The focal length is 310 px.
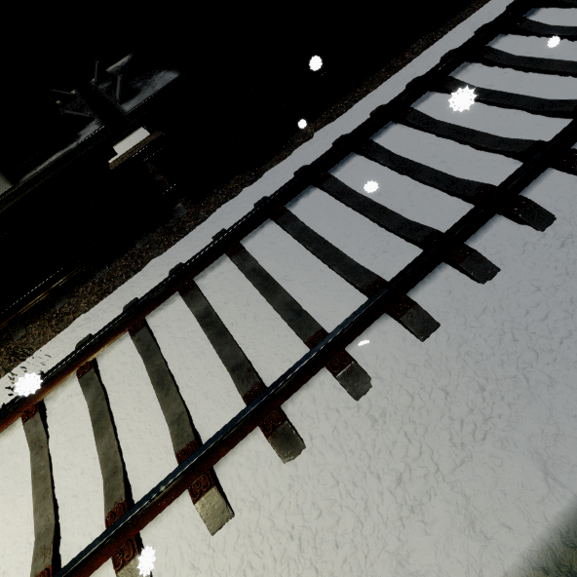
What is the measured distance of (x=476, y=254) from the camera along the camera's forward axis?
2.82m

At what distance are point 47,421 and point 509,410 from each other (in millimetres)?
4709

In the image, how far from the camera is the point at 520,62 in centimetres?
417

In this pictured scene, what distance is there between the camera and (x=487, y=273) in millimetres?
2746

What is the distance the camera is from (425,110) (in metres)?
4.38

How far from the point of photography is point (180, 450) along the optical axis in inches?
109

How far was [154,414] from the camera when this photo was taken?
3.21m

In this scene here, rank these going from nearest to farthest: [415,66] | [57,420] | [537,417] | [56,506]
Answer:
[537,417] < [56,506] < [57,420] < [415,66]

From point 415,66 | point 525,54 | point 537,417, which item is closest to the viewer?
point 537,417

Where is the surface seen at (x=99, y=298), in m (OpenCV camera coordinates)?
(-2.88, 0.16, 4.86)

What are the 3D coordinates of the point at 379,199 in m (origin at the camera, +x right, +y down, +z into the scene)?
(1.11, -1.08, 3.78)

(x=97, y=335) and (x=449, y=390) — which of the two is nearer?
(x=449, y=390)

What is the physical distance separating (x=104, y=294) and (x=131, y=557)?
3.54 m

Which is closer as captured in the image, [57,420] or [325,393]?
[325,393]

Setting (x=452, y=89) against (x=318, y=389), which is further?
(x=452, y=89)

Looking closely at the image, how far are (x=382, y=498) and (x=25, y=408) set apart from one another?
410 cm

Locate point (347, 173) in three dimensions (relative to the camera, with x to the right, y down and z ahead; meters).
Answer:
(0.81, -1.54, 4.22)

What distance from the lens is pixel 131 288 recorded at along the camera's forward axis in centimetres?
468

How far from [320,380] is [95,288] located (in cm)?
408

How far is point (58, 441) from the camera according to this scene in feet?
11.4

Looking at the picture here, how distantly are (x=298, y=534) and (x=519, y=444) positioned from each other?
5.64ft

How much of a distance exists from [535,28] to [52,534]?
329 inches

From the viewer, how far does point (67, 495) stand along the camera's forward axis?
3082 mm
